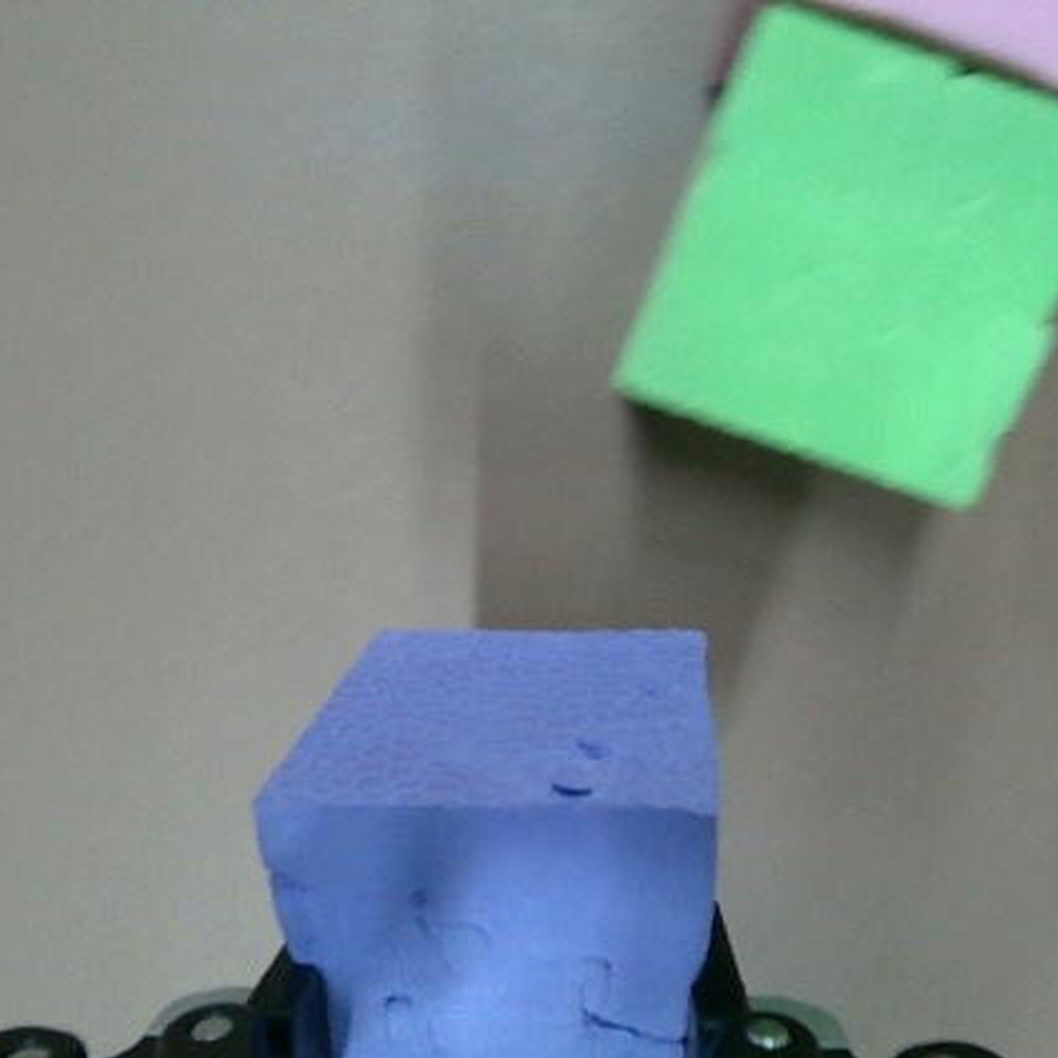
<question>Need the farther of the purple block at (493, 826) and the green block at (879, 248) from the camera. Use a full sentence.</question>
<answer>For the purple block at (493, 826) versus the green block at (879, 248), the deeper object is the green block.</answer>
<question>is the green block at (879, 248) over 30 millimeters wide
Write 1 for yes and 0 for no.</question>
<answer>1</answer>
